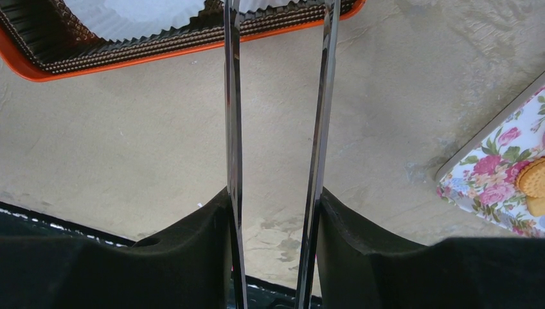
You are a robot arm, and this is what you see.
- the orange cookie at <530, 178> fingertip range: 0.277 m
